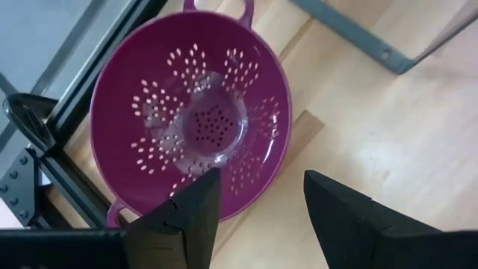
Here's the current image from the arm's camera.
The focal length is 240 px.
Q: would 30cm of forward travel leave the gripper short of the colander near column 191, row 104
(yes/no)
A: No
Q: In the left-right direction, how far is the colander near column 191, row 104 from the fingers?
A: It's 0.056m left.
